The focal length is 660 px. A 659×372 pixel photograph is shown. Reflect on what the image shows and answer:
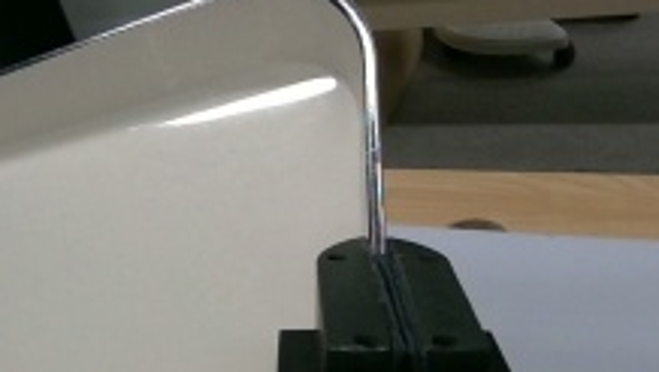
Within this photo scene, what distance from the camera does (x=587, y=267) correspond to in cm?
37.7

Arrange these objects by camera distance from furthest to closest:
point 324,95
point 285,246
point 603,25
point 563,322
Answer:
point 603,25 > point 563,322 > point 324,95 > point 285,246

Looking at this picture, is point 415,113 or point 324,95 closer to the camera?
point 324,95

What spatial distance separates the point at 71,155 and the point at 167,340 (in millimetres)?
70

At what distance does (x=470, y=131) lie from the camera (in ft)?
5.529

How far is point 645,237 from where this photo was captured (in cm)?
41.2

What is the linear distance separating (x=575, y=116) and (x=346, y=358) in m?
1.695

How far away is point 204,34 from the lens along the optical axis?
16.0 cm

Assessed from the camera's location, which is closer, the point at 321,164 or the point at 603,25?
the point at 321,164

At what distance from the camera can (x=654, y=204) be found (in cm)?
43.7

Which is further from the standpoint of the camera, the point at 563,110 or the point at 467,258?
the point at 563,110

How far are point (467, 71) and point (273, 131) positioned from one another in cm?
187.9

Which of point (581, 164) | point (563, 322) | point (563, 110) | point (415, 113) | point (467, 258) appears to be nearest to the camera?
point (563, 322)

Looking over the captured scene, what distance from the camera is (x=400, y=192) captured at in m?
0.508

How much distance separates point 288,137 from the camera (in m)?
0.154

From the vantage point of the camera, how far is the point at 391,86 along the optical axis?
1839 millimetres

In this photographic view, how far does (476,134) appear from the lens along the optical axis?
1672 mm

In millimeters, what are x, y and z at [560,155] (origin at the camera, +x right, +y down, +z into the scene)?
(529, -66, 1525)

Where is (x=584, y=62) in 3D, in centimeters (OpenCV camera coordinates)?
(70.5, -33.8, 186.4)

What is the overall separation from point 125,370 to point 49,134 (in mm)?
77

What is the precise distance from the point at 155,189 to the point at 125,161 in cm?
1.5

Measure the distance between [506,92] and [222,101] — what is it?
1.729m

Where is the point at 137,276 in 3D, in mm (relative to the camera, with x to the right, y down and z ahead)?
(-46, 22, 156)
